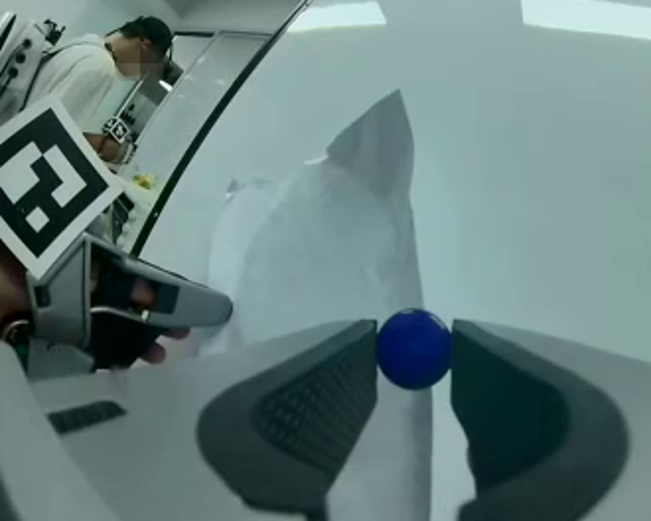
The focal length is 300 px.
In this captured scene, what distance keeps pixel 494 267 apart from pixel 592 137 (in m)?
0.112

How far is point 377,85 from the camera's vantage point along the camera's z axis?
228 millimetres

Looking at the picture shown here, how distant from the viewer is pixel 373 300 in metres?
0.191

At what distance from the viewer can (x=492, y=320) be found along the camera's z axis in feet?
0.502

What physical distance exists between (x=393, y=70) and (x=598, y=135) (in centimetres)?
18.2

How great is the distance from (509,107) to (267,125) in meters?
0.233

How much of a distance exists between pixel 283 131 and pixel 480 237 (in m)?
0.209

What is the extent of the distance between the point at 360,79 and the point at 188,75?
2515 millimetres

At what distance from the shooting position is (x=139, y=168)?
2.044m

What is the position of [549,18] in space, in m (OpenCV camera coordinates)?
(0.187, -0.203, 0.149)

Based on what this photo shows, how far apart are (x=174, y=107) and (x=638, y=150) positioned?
258.3 centimetres

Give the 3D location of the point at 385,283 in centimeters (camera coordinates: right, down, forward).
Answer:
(3.7, 1.5, 18.8)

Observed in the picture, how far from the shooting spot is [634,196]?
11.3 cm

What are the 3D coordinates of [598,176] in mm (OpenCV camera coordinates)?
(164, -42, 126)

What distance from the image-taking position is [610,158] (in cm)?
12.2

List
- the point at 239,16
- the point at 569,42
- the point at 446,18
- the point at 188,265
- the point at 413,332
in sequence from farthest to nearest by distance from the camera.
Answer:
the point at 239,16, the point at 188,265, the point at 446,18, the point at 569,42, the point at 413,332

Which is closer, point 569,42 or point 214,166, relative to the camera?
point 569,42

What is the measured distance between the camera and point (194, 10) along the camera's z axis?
2.430m

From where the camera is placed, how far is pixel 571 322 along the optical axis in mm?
130

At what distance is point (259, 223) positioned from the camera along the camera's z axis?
0.833ft

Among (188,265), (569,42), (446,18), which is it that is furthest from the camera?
(188,265)

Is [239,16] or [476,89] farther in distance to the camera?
[239,16]
